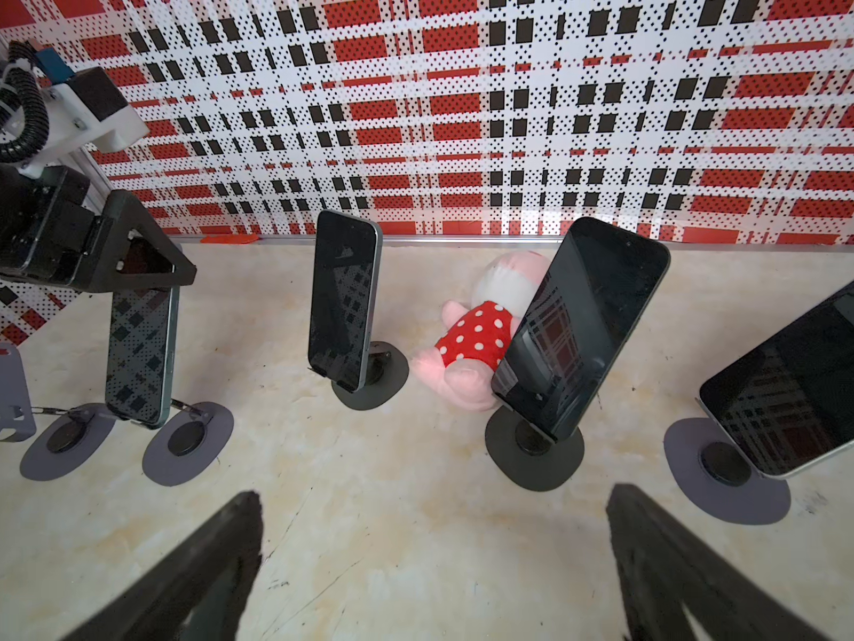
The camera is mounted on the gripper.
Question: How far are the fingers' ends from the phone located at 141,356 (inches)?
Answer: 13.1

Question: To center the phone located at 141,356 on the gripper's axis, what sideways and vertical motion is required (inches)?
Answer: 9.9 to the left, then 3.3 down

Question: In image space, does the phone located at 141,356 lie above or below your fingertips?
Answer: above

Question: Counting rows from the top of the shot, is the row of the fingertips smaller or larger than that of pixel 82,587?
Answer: smaller

